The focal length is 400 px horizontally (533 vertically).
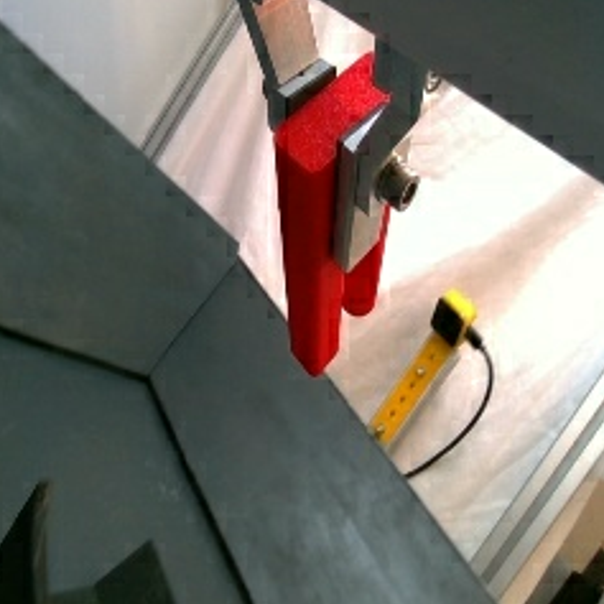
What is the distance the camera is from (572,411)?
48.3cm

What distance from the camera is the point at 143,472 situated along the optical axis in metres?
0.39

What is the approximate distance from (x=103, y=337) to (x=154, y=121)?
0.67m

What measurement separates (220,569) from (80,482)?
0.14 metres

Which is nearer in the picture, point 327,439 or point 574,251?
point 327,439

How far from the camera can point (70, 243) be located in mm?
415

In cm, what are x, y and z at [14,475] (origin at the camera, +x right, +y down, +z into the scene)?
(-20.3, 9.2, 27.9)

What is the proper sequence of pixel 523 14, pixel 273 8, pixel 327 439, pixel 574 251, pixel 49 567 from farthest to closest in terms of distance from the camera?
pixel 574 251 > pixel 327 439 > pixel 49 567 > pixel 273 8 > pixel 523 14

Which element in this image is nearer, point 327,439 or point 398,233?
point 327,439

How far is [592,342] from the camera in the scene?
0.49 metres

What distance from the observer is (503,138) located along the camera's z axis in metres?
0.63

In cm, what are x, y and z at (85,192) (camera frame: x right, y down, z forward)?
(-23.7, -9.0, 43.3)

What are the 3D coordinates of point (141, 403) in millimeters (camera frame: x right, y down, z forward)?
(-188, 90, 465)

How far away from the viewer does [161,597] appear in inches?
10.24

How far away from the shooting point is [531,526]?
43.8 centimetres

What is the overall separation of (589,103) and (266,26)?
0.290ft

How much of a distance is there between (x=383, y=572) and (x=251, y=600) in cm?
13.2

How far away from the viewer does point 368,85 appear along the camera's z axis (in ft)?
0.45

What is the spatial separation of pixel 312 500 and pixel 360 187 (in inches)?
14.25

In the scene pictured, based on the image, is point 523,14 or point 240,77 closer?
point 523,14

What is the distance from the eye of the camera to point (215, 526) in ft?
1.33

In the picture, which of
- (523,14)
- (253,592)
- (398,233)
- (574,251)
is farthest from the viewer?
(398,233)

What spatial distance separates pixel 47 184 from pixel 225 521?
31.2 cm
